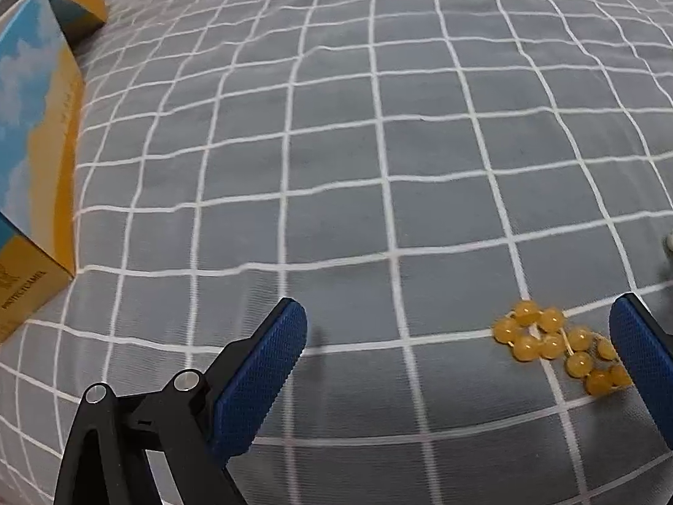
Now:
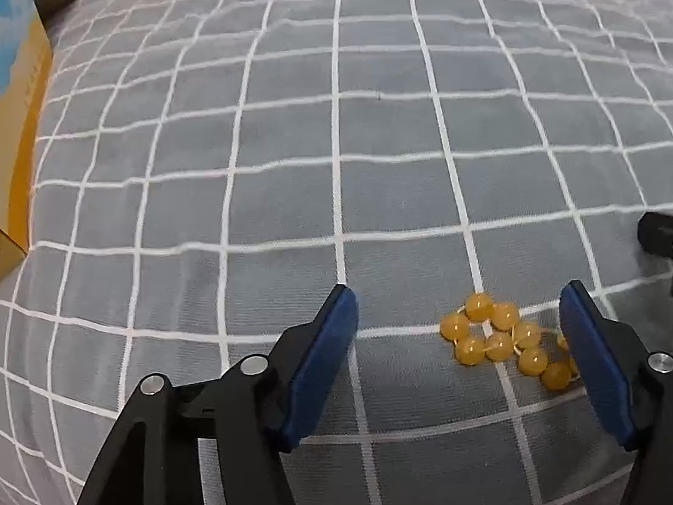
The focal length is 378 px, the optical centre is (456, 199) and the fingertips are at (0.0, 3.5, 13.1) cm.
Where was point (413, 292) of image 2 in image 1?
[466, 300]
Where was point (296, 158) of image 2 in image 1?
[346, 180]
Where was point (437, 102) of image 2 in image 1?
[475, 121]
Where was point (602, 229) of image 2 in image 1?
[635, 234]
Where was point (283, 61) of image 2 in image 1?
[324, 86]
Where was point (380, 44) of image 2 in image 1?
[417, 67]
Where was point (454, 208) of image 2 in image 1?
[499, 222]
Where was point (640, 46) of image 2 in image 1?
[661, 54]
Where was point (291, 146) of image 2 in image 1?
[340, 169]
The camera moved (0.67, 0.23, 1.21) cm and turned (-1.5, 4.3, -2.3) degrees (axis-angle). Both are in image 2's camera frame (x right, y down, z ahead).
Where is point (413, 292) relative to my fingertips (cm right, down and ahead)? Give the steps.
In image 1: (466, 300)
Lens distortion: small
Without the rotation = (466, 300) rotated by (1.5, -4.3, 2.3) degrees = (434, 289)
Parallax in x = 434 - 413 = 21 px
Pixels from centre = 434 - 456 = -22 px
Depth = (focal length * move right - pixels from centre * move ahead) / parallax = (378 * 0.67 - (-22) * 1.21) / 21 = (253.26 - (-26.62)) / 21 = 279.88 / 21 = 13.3 cm
Right of the camera = (x - centre x) * depth / focal length = (413 - 456) * 13.3 / 378 = -1.5 cm
Down from the camera = (y - centre y) * depth / focal length = (292 - 199) * 13.3 / 378 = 3.3 cm
From the fingertips = (right, down, depth) - fingertips = (-1.5, 3.3, 13.3) - (0.0, 3.5, 13.1) = (-1.5, -0.2, 0.2) cm
Between the fingers? yes
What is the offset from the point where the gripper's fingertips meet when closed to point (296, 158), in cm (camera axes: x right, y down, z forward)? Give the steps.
In image 1: (346, 180)
Lens distortion: too large to triangulate
Estimated depth ~ 15.1 cm
Right of the camera ~ -6.9 cm
Down from the camera ~ -1.8 cm
From the fingertips = (right, down, depth) - fingertips = (-6.9, -1.8, 15.1) - (0.0, 3.5, 13.1) = (-6.9, -5.3, 2.0) cm
Between the fingers? no
